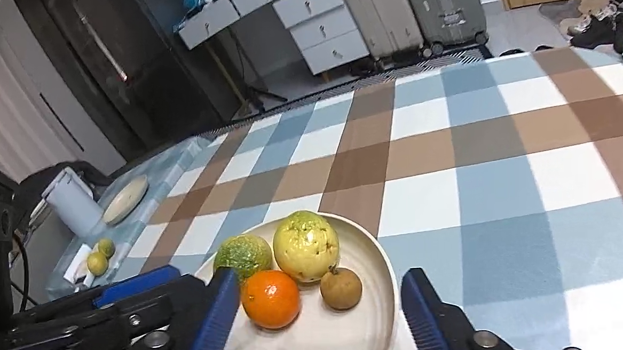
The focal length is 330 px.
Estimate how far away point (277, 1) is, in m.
1.59
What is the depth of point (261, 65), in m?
2.33
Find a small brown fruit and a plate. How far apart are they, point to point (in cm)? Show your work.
Small brown fruit: pixel (341, 284), depth ~ 20.3 cm
Plate: pixel (131, 195), depth ~ 91.5 cm
Gap across the image ~ 61.4 cm
Depth gap = 91.5 - 20.3 = 71.2 cm
Total distance = sqrt(gap across the image**2 + depth gap**2) = sqrt(61.4**2 + 71.2**2) = 94.0 cm
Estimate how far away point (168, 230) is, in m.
0.45
